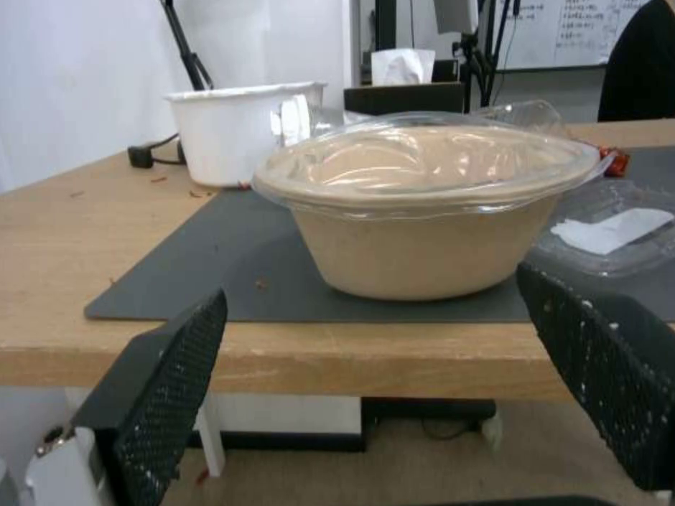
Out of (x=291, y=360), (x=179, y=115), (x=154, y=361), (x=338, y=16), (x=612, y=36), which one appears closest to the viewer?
(x=154, y=361)

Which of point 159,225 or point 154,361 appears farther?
point 159,225

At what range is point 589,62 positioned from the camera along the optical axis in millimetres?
2279

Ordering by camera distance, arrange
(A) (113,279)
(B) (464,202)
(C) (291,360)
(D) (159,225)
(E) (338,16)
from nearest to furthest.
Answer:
(B) (464,202) < (C) (291,360) < (A) (113,279) < (D) (159,225) < (E) (338,16)

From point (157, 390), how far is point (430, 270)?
0.497 feet

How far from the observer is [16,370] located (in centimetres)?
22.1

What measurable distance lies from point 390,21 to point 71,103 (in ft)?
2.553

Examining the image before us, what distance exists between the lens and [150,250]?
321 mm

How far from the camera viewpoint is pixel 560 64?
7.519ft

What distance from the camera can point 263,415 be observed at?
43.84 inches

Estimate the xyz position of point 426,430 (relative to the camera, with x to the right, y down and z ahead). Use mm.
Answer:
(293, 441, 1139)

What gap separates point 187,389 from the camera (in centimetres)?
9.2

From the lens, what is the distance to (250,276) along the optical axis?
264 mm

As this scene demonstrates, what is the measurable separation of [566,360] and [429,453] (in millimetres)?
1101

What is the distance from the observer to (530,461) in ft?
3.391

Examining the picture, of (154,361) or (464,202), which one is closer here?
(154,361)

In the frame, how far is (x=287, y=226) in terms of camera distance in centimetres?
34.0

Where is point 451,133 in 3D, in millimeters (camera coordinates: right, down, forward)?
(90, -71, 275)

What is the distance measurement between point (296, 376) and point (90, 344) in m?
0.132

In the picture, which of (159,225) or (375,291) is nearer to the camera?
(375,291)

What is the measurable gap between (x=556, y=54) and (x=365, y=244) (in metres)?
2.713

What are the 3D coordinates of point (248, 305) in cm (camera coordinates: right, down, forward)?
(-5.9, 2.6, 23.1)

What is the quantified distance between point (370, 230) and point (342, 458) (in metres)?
1.017
